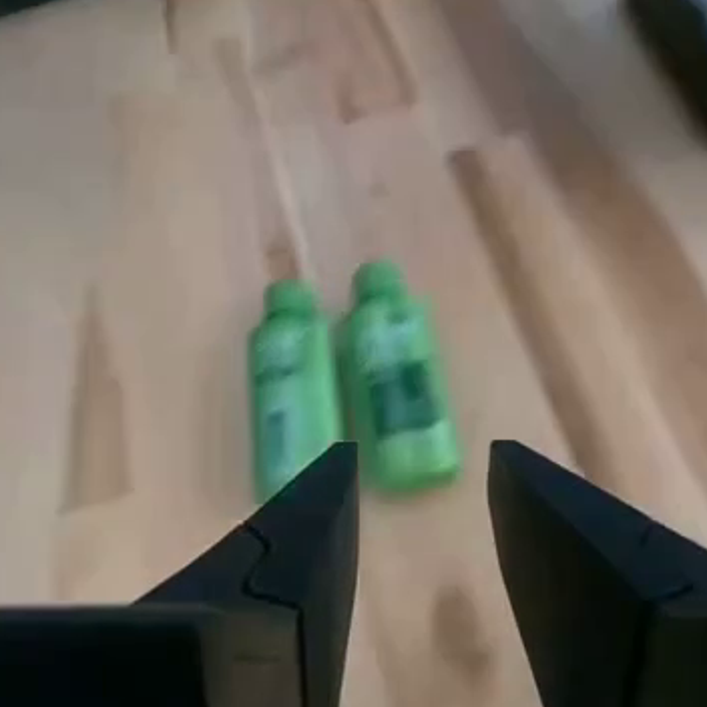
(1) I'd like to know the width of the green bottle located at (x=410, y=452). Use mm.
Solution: Around 39 mm across.
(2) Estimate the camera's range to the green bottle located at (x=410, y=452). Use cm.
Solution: Somewhere near 24.9 cm.
